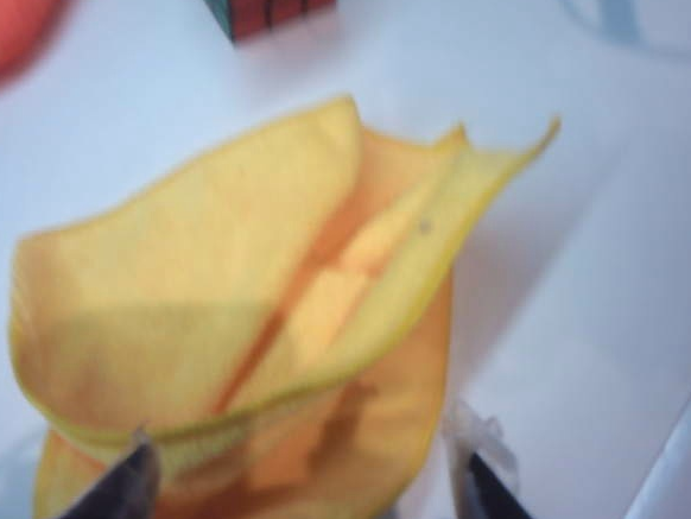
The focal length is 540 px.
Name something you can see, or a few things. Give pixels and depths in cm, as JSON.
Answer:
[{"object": "rag", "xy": [264, 320], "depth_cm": 18.3}]

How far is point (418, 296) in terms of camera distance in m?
0.164

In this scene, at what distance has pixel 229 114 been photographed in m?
0.246

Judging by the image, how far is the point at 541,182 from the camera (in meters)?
0.257

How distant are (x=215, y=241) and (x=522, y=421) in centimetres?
14.6

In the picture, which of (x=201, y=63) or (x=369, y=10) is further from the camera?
(x=369, y=10)

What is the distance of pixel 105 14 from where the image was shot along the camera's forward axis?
0.825 feet

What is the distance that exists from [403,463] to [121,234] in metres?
0.136

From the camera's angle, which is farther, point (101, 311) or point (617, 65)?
point (617, 65)

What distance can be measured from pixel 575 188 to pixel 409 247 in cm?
12.6

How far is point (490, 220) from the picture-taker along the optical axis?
9.79 inches

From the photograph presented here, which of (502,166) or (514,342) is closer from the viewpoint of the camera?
(502,166)

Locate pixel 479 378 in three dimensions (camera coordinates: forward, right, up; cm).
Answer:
(23.0, 5.7, -5.1)

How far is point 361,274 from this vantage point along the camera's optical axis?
20.2 centimetres

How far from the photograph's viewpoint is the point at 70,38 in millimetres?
246

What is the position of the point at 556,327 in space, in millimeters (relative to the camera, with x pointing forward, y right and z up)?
(240, 94, -30)

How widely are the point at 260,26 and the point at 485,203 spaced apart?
14.8 cm

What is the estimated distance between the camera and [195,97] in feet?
0.807
